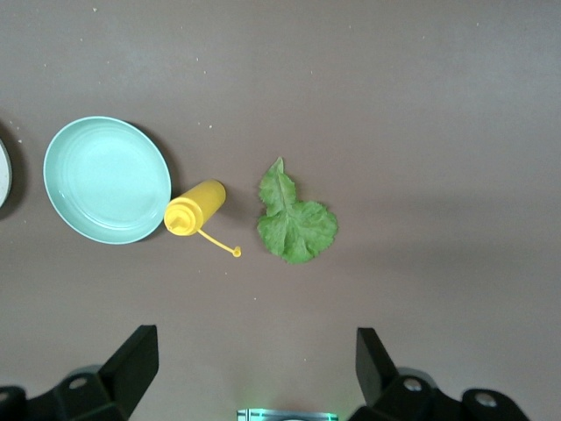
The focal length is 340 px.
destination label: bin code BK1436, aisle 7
What is the distance between the camera and point <39, 140> in centimeters? 52.8 centimeters
depth check: point <297, 311> vs point <404, 141>, which is farther point <297, 311>
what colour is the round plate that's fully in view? light turquoise
Report the depth value at point <537, 280>. I need it in centimeters. 55.3 centimeters
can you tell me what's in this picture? a turquoise plate, a yellow squeeze bottle and a green leaf sit on a plain grey-brown surface, with black gripper fingers at the bottom and the edge of a pale round object at the left.
Does point <188, 393> appear deeper in the image than the lettuce at pixel <294, 220>? yes
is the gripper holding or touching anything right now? no, the gripper isn't holding or touching anything.
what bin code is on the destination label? the bin code is BK1436.
